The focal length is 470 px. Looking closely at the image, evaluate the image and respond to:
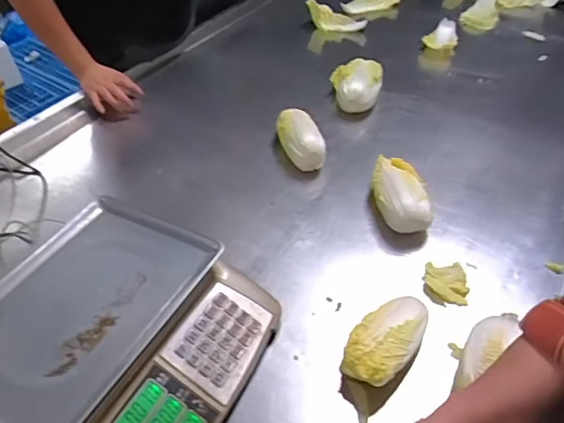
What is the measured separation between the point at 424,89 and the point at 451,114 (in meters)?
0.114

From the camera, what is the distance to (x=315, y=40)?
1.404 metres

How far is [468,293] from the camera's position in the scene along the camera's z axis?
69.8 centimetres

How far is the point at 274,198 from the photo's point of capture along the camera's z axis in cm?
88.6

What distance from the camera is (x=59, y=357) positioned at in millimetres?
551

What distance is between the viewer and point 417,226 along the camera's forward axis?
76.5cm

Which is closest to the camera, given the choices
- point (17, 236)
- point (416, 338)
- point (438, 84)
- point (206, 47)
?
point (416, 338)

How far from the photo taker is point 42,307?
58.6 cm

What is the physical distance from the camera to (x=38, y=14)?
1040 mm

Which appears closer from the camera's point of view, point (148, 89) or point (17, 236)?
point (17, 236)

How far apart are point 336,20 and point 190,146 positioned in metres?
0.687

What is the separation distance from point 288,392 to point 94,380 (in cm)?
24.4

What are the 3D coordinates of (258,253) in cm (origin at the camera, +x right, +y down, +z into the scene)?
(-4.0, 7.2, 79.2)

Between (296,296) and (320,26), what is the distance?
98.8cm

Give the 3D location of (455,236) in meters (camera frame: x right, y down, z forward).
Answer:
(0.296, 0.043, 0.796)

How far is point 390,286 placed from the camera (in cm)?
73.6

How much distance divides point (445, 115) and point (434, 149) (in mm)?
122

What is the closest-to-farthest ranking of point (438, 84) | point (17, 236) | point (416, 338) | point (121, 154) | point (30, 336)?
point (30, 336) < point (416, 338) < point (17, 236) < point (121, 154) < point (438, 84)

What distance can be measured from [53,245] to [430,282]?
1.823ft

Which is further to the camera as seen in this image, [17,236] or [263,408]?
[17,236]

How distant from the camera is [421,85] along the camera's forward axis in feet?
3.718

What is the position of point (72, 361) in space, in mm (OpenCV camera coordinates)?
(-247, 177, 551)

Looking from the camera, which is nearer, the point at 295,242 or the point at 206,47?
the point at 295,242
